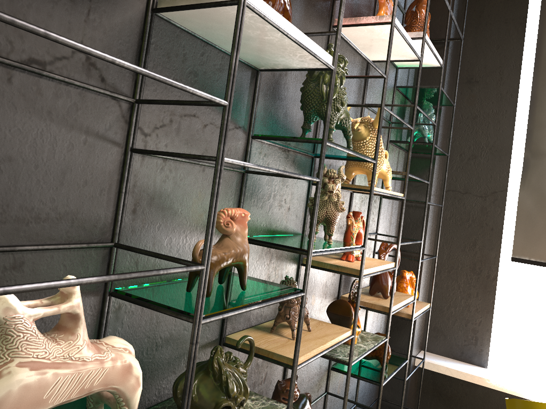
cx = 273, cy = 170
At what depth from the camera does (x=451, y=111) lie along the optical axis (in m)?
3.47

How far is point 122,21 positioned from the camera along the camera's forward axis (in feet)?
3.46

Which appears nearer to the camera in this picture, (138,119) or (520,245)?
(138,119)

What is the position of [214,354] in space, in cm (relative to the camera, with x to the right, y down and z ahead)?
(-14, 44, 113)

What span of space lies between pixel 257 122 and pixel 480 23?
2.59 meters

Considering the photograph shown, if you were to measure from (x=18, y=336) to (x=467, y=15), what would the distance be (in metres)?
3.59

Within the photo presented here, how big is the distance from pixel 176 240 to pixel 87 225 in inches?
11.7

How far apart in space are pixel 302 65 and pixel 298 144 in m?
0.28

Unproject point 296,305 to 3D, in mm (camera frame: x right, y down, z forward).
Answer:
(80, 459, 1594)

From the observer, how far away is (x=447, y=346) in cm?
331

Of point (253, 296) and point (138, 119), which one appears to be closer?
point (138, 119)

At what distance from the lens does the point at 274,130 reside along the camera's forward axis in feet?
5.50

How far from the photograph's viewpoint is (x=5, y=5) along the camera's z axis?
2.73 feet

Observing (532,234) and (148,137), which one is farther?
(532,234)

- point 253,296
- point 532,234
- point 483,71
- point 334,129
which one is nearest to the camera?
point 253,296

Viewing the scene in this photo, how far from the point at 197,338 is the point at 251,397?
55cm

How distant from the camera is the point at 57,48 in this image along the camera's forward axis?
3.03ft

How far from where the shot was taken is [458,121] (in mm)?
3434

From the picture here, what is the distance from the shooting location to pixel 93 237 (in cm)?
104

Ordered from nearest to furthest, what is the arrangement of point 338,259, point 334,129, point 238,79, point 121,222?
point 121,222 → point 238,79 → point 334,129 → point 338,259

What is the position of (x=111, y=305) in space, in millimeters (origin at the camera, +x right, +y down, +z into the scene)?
(-374, 315, 1095)

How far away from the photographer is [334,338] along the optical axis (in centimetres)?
165

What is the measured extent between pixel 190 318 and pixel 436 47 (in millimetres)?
2893
